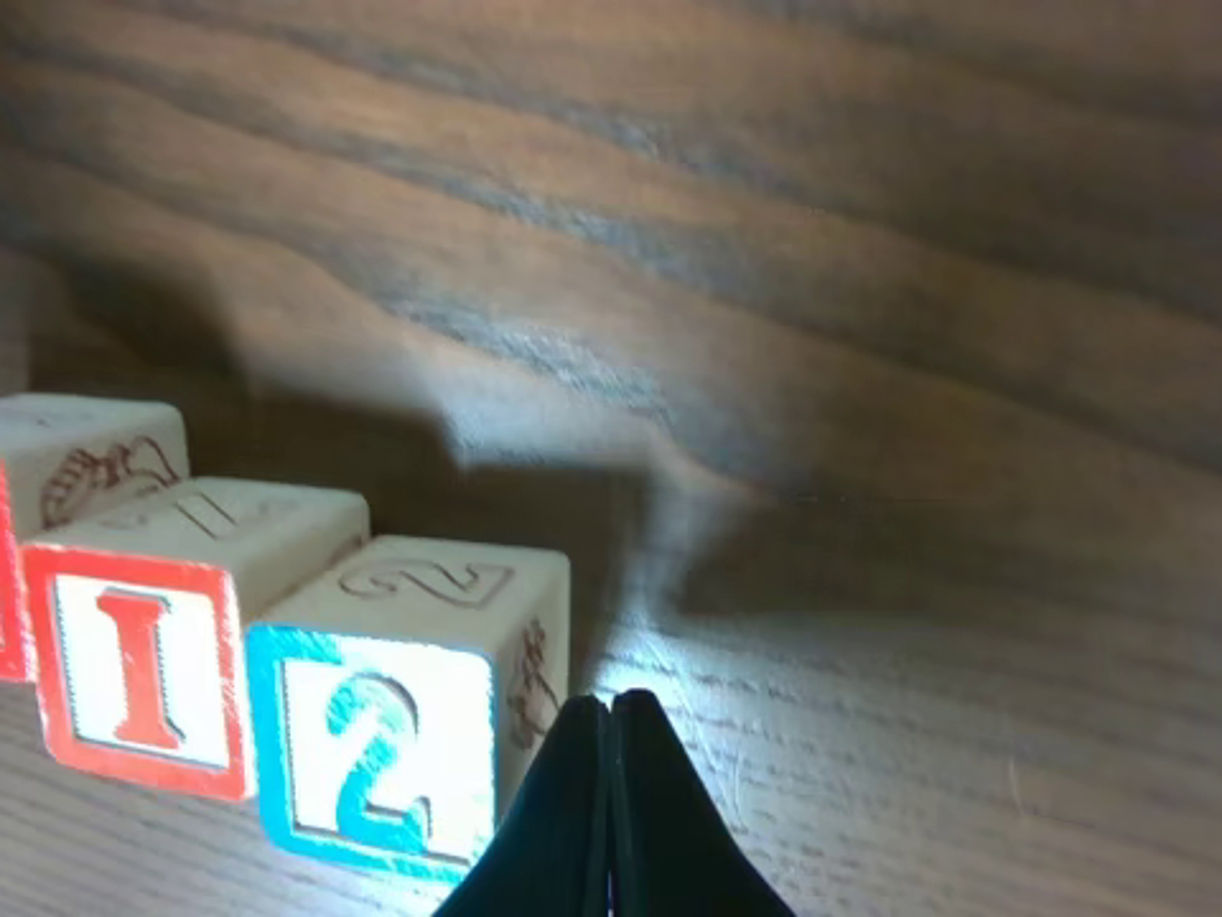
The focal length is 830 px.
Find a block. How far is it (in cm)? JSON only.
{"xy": [166, 569], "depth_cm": 9.1}
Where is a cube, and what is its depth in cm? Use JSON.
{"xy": [411, 650], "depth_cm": 8.6}
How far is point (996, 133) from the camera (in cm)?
9.0
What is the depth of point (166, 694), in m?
0.095
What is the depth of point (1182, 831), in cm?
10.1
